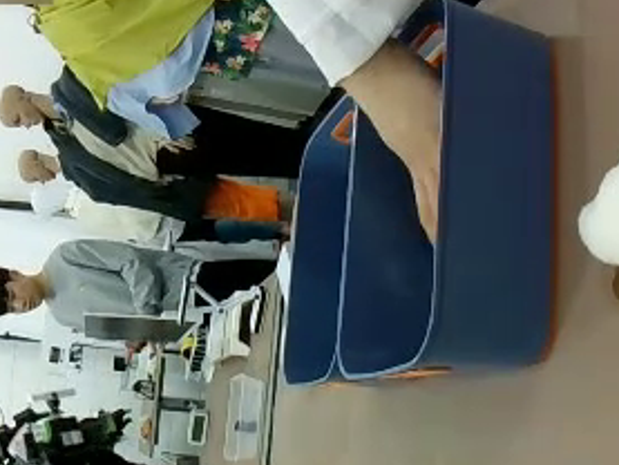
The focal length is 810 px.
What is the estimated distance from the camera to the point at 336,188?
3.021 feet

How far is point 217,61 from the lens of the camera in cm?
270.3

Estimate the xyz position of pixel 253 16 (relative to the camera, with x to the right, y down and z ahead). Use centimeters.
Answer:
(-18.7, -74.6, 272.6)

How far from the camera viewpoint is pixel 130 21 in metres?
2.408

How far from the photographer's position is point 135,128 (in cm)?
332.3

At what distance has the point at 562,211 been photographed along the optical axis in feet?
1.819

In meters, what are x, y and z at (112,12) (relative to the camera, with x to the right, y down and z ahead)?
(-0.599, -0.691, 2.403)

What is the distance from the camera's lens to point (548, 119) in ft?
1.905

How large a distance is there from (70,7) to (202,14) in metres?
0.412

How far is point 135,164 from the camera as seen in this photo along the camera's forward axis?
11.400 feet

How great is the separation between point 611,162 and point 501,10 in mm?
260

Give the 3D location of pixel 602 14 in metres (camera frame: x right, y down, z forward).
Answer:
(0.209, -0.160, 0.544)

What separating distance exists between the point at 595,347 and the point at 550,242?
0.295 ft

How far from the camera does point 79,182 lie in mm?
3792

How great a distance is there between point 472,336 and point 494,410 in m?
0.129

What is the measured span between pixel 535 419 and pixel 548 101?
233mm

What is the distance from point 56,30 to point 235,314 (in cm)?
110.3

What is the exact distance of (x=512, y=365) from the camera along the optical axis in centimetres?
54.4
